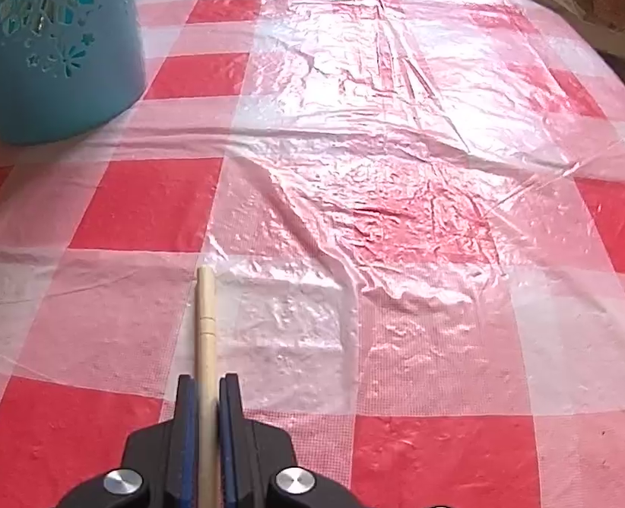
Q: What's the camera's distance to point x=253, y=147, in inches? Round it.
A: Point x=253, y=147 sits about 8 inches away.
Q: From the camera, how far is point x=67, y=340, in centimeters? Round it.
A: It's about 14 centimeters away.
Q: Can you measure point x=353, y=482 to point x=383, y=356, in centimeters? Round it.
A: Around 4 centimeters, point to point.
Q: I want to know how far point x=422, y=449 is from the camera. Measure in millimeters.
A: About 120 millimeters.
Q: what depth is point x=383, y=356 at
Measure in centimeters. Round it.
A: Depth: 14 centimeters.
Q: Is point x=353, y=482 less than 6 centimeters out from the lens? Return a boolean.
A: False
